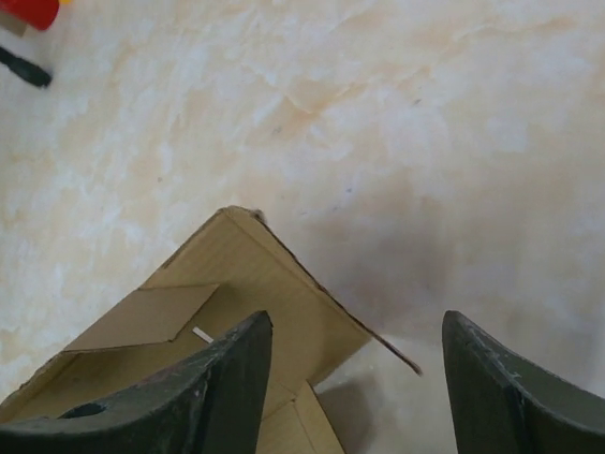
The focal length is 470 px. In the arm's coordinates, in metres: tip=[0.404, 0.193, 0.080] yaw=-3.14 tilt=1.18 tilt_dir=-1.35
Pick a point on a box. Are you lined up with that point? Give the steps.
Box: pixel (231, 275)
Going straight down, the gripper lands at: (429, 336)
Offset right in the image: about -0.056 m
Offset up in the image: about 0.020 m
Image right, in the arm's axes = (cos(yaw), sin(yaw)) = (cos(-3.14), sin(-3.14)) = (-1.000, -0.002)
Image up, in the arm's axes = (-sin(yaw), cos(yaw)) = (0.002, -1.000)
Move = offset right * image right + offset up * image up = -0.056 * (-1.000, -0.002) + 0.020 * (0.002, -1.000) = (0.056, -0.020) m
New position = tip + move = (0.404, 0.193) + (0.056, -0.020) = (0.460, 0.173) m
Length of the move = sqrt(0.056^2 + (-0.020)^2) = 0.059 m
Lined up (within 0.02 m)? 0.059 >= 0.02, so no
